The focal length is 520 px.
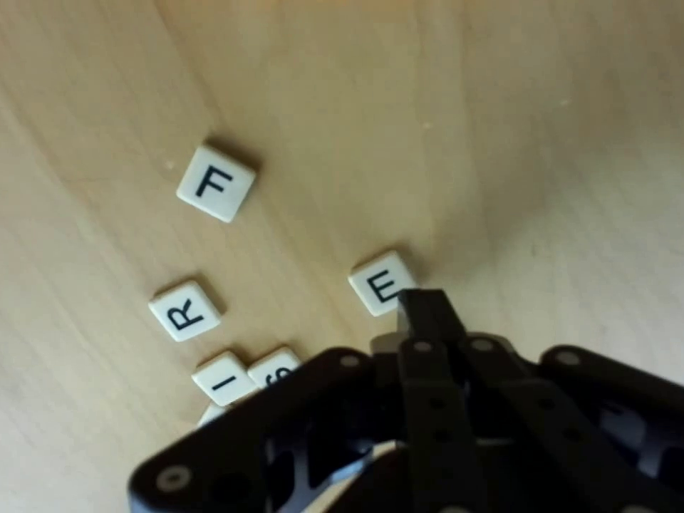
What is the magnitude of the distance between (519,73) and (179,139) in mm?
101

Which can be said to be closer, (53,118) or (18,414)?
(53,118)

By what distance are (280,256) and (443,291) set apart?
0.055 meters

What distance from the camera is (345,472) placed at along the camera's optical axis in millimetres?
118

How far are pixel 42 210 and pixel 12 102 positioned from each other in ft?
0.111

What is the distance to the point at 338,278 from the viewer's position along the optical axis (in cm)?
18.0

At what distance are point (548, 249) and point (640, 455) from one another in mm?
81

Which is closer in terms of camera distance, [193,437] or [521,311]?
[193,437]

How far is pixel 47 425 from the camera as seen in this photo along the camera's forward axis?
21.0cm

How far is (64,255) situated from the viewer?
175mm

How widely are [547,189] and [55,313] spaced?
0.173 metres

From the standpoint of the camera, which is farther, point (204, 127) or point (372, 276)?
point (372, 276)

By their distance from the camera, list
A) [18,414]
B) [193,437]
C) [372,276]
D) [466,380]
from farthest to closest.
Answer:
[18,414], [372,276], [466,380], [193,437]

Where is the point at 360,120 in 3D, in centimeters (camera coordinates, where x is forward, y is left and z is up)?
(15.5, -0.6, 4.0)

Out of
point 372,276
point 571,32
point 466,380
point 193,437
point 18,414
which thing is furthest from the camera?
point 18,414

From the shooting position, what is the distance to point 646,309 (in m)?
0.187

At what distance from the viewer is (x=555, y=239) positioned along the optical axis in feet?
0.570

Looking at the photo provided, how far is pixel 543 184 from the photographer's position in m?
0.165

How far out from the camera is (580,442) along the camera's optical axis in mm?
87

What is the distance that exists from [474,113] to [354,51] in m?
0.039

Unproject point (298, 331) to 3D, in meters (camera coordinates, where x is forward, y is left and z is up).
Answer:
(0.189, 0.016, -0.027)

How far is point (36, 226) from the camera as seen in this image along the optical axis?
17.0 centimetres

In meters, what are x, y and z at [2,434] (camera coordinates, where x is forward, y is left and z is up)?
(0.212, 0.140, -0.073)
